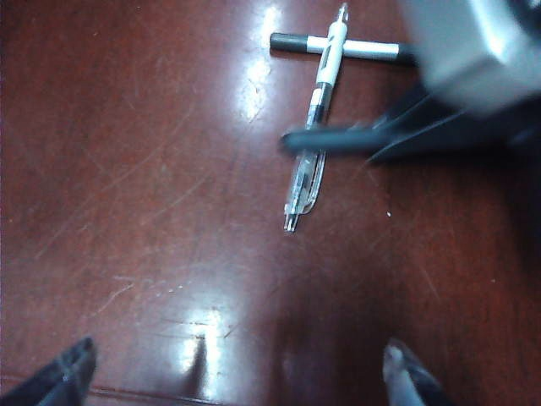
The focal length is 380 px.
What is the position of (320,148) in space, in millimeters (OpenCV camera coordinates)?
(24, -30, 203)

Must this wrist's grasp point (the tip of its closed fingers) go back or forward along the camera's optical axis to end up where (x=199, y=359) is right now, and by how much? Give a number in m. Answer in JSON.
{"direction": "forward", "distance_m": 0.069}

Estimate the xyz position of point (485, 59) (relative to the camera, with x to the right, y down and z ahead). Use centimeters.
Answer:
(6.3, -4.4, 11.6)

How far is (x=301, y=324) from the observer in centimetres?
18.9

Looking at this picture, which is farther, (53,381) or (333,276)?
(333,276)

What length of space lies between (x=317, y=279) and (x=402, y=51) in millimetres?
147

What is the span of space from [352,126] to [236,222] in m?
0.090

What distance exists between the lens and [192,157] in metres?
0.217

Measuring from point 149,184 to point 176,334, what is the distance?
0.266 feet

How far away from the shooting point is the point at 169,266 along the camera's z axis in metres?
0.197

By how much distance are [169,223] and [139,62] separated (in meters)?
0.107

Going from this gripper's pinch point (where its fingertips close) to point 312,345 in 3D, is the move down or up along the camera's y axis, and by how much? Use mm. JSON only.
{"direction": "down", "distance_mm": 24}

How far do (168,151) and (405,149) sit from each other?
0.129 metres

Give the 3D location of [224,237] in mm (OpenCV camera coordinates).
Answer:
(-28, 17, 203)

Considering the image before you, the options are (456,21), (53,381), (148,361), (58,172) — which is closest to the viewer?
(53,381)

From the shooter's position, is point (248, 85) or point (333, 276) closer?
point (333, 276)

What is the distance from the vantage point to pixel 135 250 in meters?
0.199

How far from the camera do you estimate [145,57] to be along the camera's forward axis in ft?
0.782

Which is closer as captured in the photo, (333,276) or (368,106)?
(333,276)

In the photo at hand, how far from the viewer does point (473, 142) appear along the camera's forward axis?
0.536 ft

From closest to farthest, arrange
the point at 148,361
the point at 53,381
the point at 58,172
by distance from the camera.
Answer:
the point at 53,381 → the point at 148,361 → the point at 58,172

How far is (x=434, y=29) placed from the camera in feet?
0.408

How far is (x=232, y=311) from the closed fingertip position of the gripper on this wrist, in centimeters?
7.8

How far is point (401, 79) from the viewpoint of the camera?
0.236 m

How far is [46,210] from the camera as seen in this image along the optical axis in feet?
0.674

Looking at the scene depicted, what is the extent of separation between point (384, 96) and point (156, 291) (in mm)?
171

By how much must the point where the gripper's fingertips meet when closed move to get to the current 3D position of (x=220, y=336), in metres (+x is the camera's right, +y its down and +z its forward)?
(-0.017, 0.020, 0.073)
